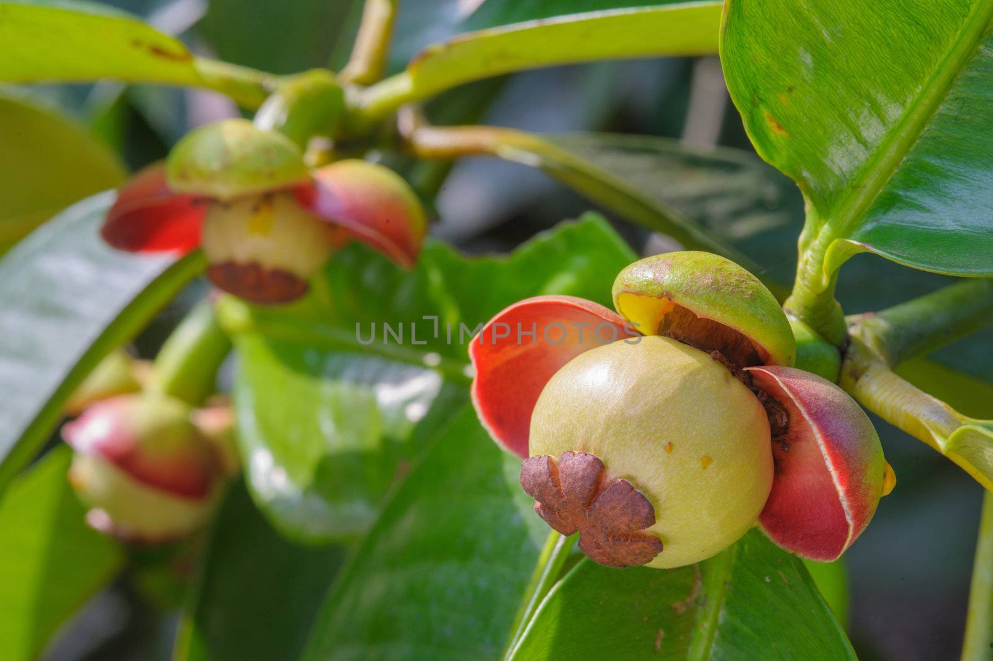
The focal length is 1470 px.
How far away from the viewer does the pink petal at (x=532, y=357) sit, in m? 0.159m.
